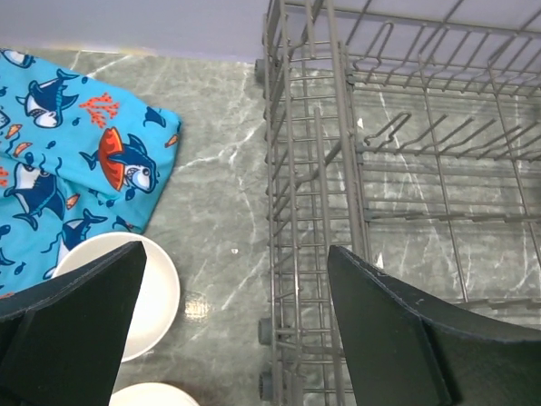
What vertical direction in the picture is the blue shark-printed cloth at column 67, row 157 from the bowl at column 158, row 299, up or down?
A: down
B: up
B: up
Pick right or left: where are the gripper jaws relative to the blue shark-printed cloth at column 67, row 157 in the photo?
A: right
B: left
A: right
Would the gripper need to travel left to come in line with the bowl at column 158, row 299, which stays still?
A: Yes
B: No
A: Yes
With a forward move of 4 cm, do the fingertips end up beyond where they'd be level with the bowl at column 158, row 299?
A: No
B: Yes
A: No
